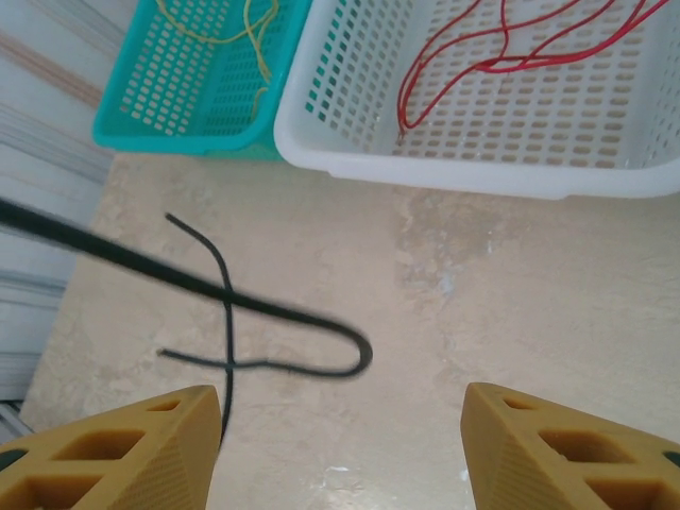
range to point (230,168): 48.7 cm
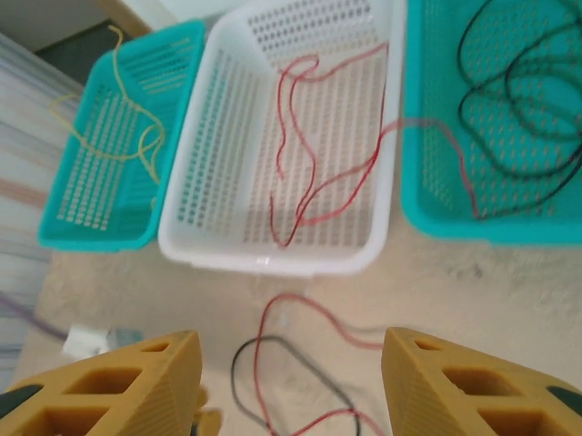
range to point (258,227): 47.4 cm
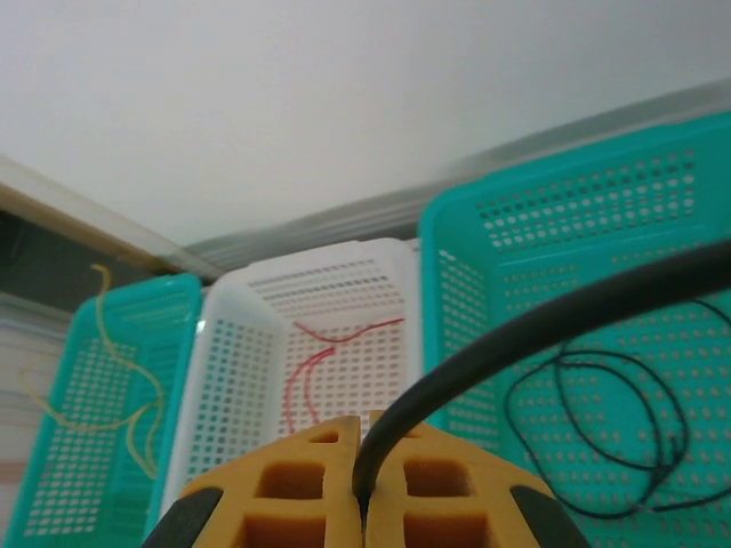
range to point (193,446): 45.9 cm
